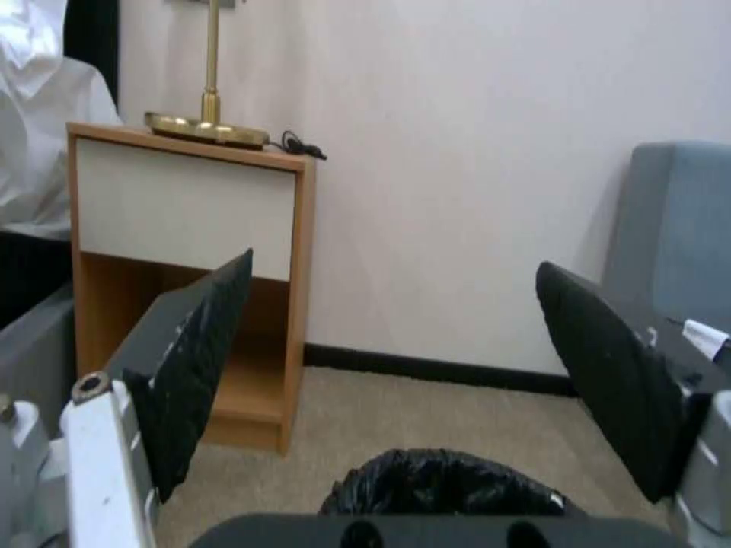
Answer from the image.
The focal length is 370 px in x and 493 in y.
Operator: So how far is the bin at <445, 481> from the spot at <451, 111> (millimeters)?
Robot: 796
Operator: How far is the bin at <445, 481> from where the picture was taken (millimeters)?
Robot: 347
Operator: Tell me the distance from the viewpoint to the spot at <387, 195>. Use millimeters.
Robot: 1006
Operator: Give me the range from the camera to the spot at <357, 432>. Use millimeters.
Robot: 842
Operator: Estimate how far from the lens the spot at <451, 111> is. Use millimeters.
Robot: 977
